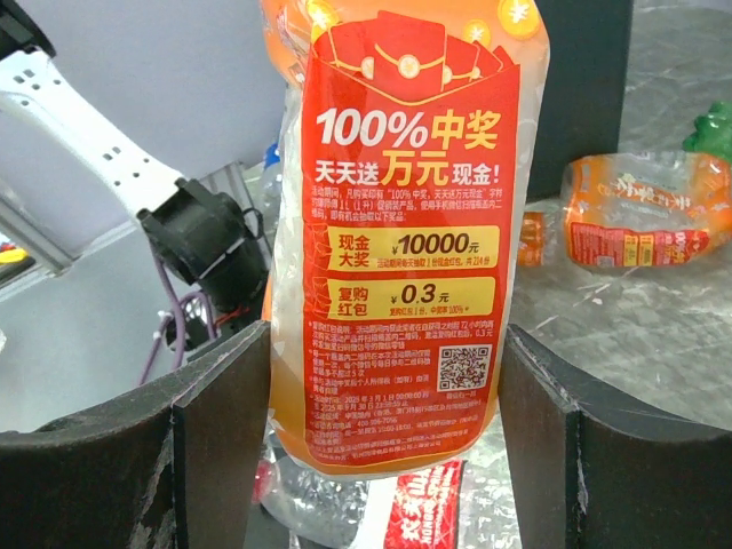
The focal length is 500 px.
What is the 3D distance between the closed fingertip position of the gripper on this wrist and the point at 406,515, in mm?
227

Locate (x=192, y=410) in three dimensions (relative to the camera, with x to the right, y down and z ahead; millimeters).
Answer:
(-30, 24, 90)

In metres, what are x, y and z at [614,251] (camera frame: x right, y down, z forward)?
(0.216, -0.020, 0.412)

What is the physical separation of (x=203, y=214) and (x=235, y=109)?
12.85 inches

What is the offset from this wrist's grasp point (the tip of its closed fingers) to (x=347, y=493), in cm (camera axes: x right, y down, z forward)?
(-2.0, 13.8, 20.6)

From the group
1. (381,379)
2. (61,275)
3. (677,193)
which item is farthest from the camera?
(61,275)

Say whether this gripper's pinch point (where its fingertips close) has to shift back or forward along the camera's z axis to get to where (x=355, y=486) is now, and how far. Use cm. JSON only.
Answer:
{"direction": "forward", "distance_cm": 20.4}

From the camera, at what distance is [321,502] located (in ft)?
1.19

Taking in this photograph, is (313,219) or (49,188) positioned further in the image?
(49,188)

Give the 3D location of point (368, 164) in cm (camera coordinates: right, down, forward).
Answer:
(0.1, -2.4, 10.6)

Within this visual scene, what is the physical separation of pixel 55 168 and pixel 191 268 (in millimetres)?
375

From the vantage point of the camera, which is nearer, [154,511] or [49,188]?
[154,511]

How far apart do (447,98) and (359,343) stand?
5.9 cm

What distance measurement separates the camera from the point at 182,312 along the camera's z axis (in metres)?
0.56

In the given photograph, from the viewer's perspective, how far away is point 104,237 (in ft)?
2.60

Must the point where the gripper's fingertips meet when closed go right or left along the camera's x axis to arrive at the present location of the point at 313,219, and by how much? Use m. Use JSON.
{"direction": "left", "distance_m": 0.018}

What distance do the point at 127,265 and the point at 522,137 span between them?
28.09 inches

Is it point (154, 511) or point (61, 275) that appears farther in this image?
point (61, 275)

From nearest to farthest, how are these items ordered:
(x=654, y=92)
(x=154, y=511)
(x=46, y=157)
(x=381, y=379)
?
(x=154, y=511) < (x=381, y=379) < (x=654, y=92) < (x=46, y=157)

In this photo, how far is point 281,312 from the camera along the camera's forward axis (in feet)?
0.40

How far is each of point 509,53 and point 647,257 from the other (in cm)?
36.7

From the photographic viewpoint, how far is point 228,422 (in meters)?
0.11

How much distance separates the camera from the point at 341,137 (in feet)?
0.34

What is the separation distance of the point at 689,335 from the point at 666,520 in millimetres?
404

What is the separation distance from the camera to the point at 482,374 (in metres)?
0.12

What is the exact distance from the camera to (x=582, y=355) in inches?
15.97

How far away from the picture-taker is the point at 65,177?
73.2 centimetres
